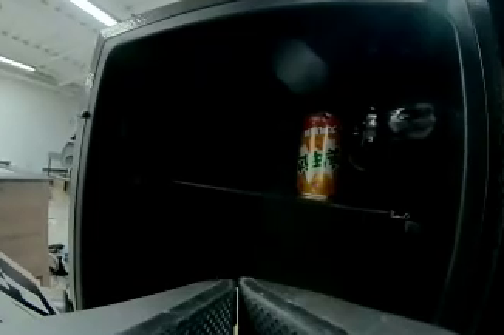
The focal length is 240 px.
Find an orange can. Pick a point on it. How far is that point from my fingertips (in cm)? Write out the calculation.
Where the fingertips would meet: pixel (223, 266), depth ≈ 10.7 cm
Orange can: pixel (319, 141), depth ≈ 31.8 cm
Forward = object depth − fingertip depth = 31.8 − 10.7 = 21.1 cm
Right of the fingertips ≈ 11.9 cm
Down from the fingertips ≈ -7.3 cm
Total distance = √(forward² + right² + down²) = √(21.1² + 11.9² + (-7.3)²) = 25.3 cm
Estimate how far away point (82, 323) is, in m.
0.06
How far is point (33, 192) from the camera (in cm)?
106.1
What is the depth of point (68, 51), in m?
3.77
